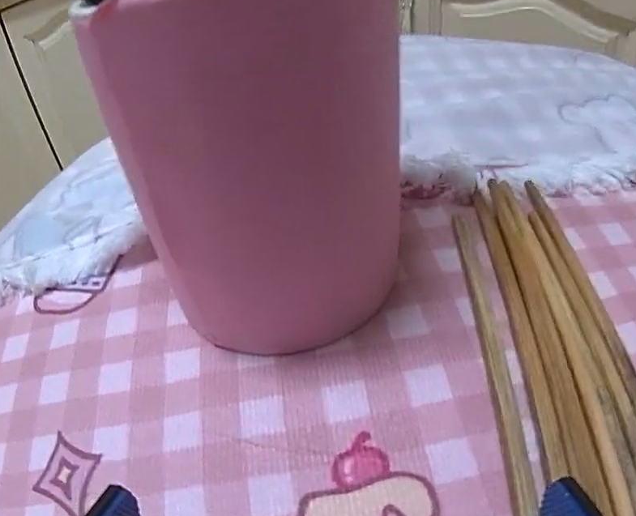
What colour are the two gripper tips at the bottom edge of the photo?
Dark blue
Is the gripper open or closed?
Open
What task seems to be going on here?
Putting chopsticks into a container
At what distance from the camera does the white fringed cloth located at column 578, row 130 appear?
That's 9.1 inches.
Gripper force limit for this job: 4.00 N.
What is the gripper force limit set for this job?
The gripper force limit is 4.00 N.
